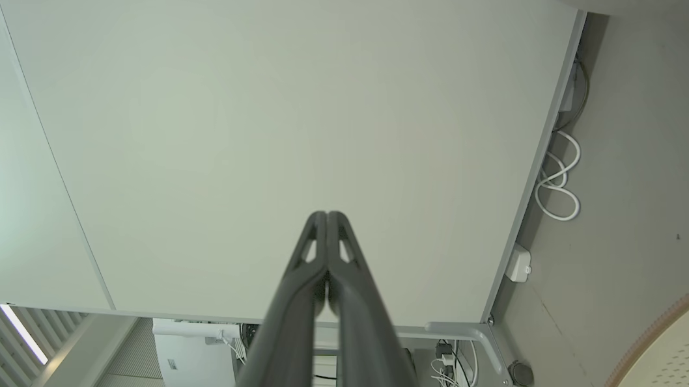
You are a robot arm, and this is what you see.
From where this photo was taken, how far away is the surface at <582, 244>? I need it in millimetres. 686 millimetres
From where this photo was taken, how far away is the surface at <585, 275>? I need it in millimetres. 671 millimetres
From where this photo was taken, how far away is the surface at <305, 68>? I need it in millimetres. 646 millimetres
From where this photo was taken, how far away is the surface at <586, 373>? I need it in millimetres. 645 millimetres
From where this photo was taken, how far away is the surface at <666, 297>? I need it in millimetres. 492 millimetres
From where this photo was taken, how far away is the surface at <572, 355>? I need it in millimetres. 693 millimetres
